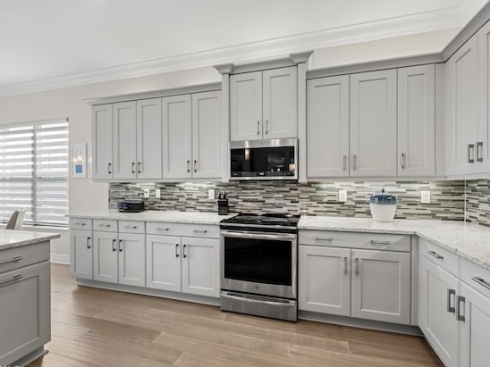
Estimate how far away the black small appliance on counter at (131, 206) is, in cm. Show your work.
Edge pixels: (117, 206), (144, 206)
Physical span ≈ 37.1 cm
Span in the image = 144 − 117 = 27 px
Focal length ≈ 280 px
Depth = focal length × physical span ÷ span in the image = 280 × 37.1 ÷ 27 = 384.7 cm
